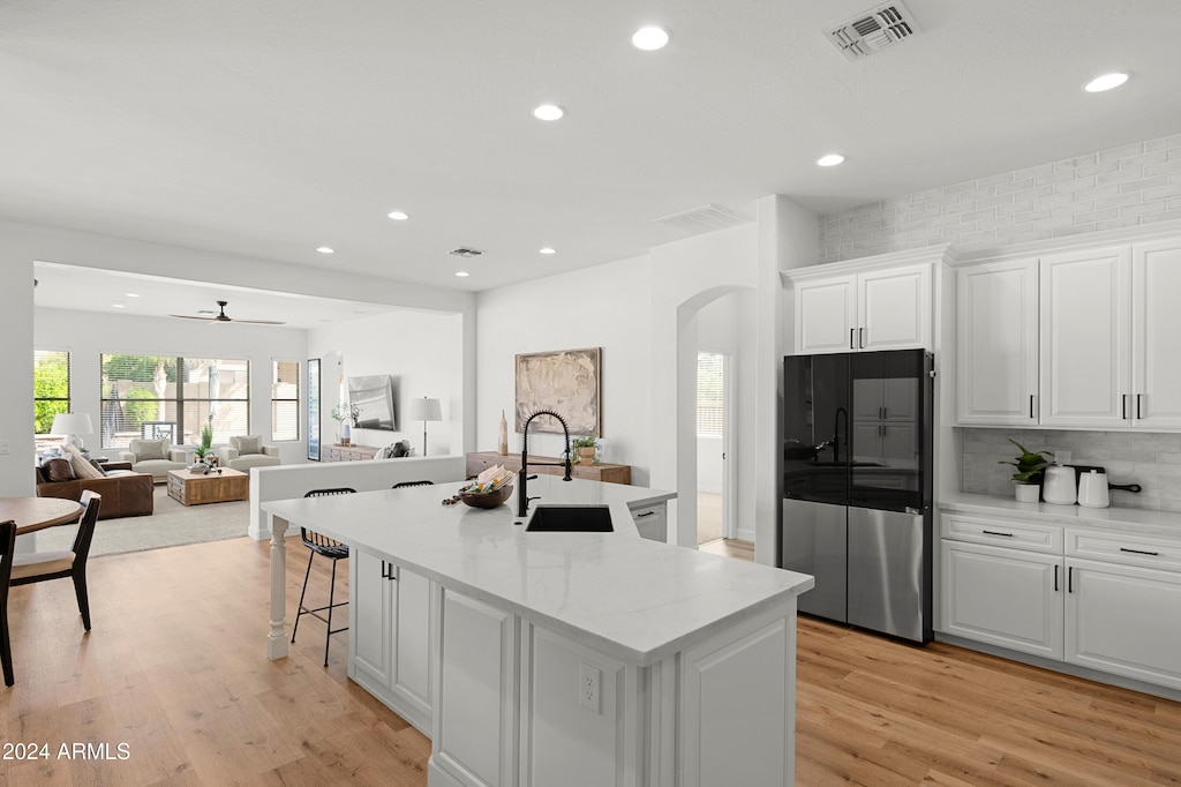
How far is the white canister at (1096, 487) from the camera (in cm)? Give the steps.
Edges: (1094, 470), (1093, 508)
Physical size ≈ 21.0 cm
Apparent size = sqrt((1094 - 1093)^2 + (508 - 470)^2) = 38 px
Focal length ≈ 620 px
Depth = focal length * physical size / apparent size = 620 * 21.0 / 38 = 342.6 cm
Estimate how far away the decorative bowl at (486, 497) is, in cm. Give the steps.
Edges: (459, 498), (513, 490)
Physical size ≈ 26.9 cm
Apparent size = sqrt((513 - 459)^2 + (498 - 490)^2) = 55 px
Depth = focal length * physical size / apparent size = 620 * 26.9 / 55 = 303.2 cm
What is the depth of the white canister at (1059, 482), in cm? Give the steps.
Edges: (1060, 465), (1060, 505)
Physical size ≈ 22.8 cm
Apparent size = 505 - 465 = 40 px
Depth = focal length * physical size / apparent size = 620 * 22.8 / 40 = 353.4 cm
